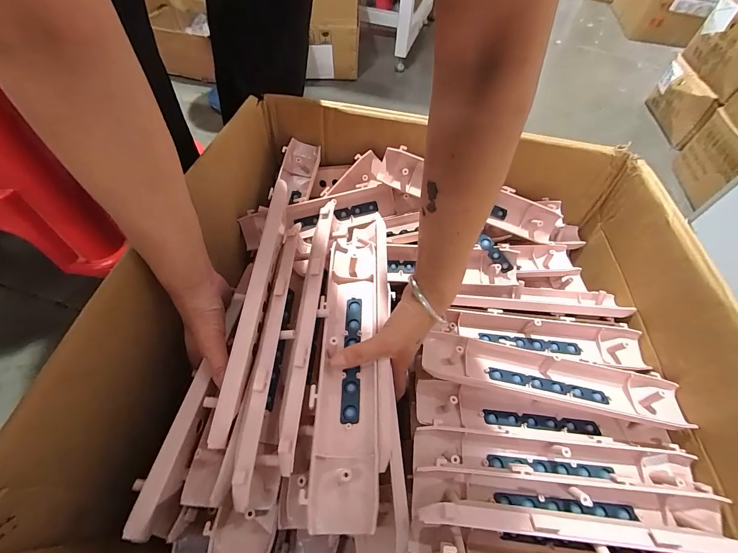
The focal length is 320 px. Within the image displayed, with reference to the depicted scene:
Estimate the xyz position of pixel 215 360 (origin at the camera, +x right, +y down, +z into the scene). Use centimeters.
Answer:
(-14.3, 7.8, 30.0)

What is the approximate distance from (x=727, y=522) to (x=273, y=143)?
673 millimetres

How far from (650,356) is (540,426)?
0.581 feet

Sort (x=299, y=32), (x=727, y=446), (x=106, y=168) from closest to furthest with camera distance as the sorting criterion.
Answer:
(x=106, y=168), (x=727, y=446), (x=299, y=32)

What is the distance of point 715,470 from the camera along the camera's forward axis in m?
0.306

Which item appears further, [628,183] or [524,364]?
[628,183]

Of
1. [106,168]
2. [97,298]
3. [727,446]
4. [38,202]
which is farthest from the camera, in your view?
[38,202]

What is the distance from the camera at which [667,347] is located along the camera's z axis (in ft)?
1.218

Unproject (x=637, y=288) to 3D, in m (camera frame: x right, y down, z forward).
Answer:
(0.355, 0.016, 0.427)

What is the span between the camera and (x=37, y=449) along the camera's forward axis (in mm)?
226

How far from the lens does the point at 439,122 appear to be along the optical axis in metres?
0.255

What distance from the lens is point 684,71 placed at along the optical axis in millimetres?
986

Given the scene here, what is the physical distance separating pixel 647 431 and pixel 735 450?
0.071 metres

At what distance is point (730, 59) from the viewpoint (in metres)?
0.830

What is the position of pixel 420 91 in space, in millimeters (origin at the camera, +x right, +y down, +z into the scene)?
(243, -868, 1513)

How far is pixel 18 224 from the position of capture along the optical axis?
485mm

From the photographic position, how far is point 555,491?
296 millimetres

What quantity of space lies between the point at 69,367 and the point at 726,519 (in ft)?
1.872

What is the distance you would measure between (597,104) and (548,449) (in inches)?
62.93

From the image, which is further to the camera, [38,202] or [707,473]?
[38,202]

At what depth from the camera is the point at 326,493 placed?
0.811 feet

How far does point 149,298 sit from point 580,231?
633 millimetres

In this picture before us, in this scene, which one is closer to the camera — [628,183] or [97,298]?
[97,298]
